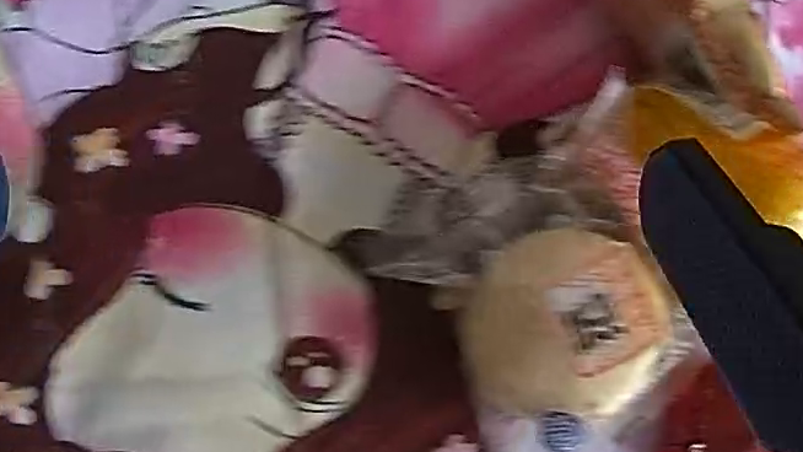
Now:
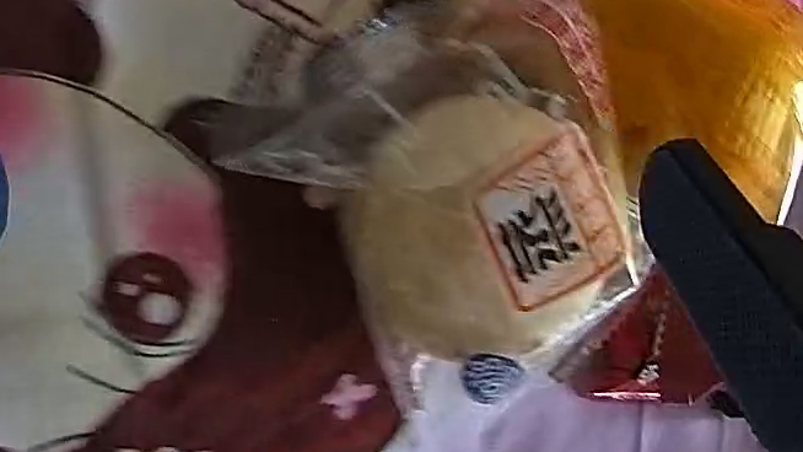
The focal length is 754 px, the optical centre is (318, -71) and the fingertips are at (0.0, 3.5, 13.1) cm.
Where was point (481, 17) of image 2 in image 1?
[563, 170]
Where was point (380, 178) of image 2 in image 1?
[482, 280]
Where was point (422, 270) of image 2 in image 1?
[509, 347]
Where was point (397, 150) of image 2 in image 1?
[496, 260]
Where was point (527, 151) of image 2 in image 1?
[588, 260]
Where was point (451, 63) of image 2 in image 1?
[543, 204]
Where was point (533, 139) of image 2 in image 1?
[593, 252]
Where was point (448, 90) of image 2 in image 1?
[540, 224]
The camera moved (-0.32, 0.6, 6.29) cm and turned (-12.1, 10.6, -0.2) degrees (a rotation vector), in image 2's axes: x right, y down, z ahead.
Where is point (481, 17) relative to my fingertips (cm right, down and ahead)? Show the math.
Match in image 1: (563, 170)
Lens distortion: too large to triangulate
Depth by eye ≈ 14.2 cm
Right of the camera = (x − centre x) × depth / focal length = (481 − 318) × 14.2 / 754 = 3.1 cm
Down from the camera = (y − centre y) × depth / focal length = (17 − (-71)) × 14.2 / 754 = 1.7 cm
Offset = (right, down, depth) − fingertips = (3.1, 1.7, 14.2) − (0.0, 3.5, 13.1) = (3.1, -1.8, 1.1) cm
Between the fingers? no
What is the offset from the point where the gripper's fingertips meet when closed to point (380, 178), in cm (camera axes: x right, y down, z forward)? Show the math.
Match in image 1: (482, 280)
Lens distortion: too large to triangulate
Depth by eye ≈ 12.9 cm
Right of the camera ≈ 1.1 cm
Down from the camera ≈ 4.5 cm
Offset = (right, down, depth) − fingertips = (1.1, 4.5, 12.9) − (0.0, 3.5, 13.1) = (1.1, 1.0, -0.2) cm
Between the fingers? yes
